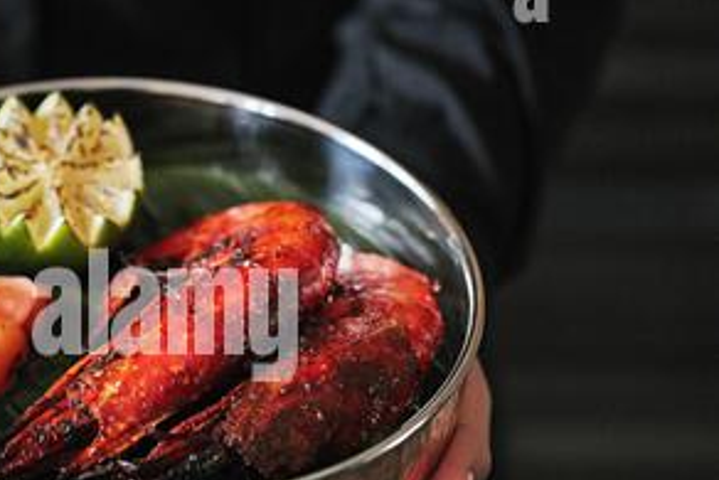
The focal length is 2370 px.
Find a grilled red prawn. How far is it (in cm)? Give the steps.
Position in the image: (168, 377)
Edges: (6, 478), (313, 208)
Size in pixels = √((313 - 6)² + (478 - 208)²) = 409 px
Actual size ≈ 11.2 cm
Distance from the camera = focal length · actual size / size in pixels = 2370 · 11.2 / 409 = 64.9 cm
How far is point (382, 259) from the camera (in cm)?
70.1
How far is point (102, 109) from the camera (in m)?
0.749
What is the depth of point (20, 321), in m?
0.672
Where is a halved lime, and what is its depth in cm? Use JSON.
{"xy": [48, 183], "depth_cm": 71.0}
